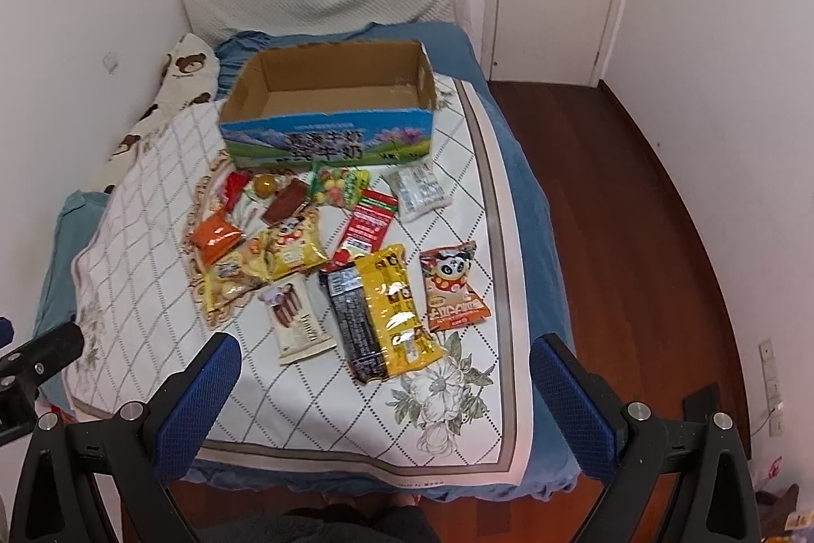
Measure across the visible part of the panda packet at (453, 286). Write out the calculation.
Actual size ≈ 10.6 cm
Opposite edges: (445, 247), (461, 326)
Apparent size = √((461 − 445)² + (326 − 247)²) = 81 px
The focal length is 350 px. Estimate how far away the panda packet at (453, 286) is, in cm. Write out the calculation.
Depth = focal length × actual size ÷ apparent size = 350 × 10.6 ÷ 81 = 45.8 cm
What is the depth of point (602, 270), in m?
1.254
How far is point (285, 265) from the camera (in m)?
0.464
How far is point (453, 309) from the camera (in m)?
0.421
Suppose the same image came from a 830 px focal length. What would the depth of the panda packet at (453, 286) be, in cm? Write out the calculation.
Depth = focal length × actual size ÷ apparent size = 830 × 10.6 ÷ 81 = 108.6 cm
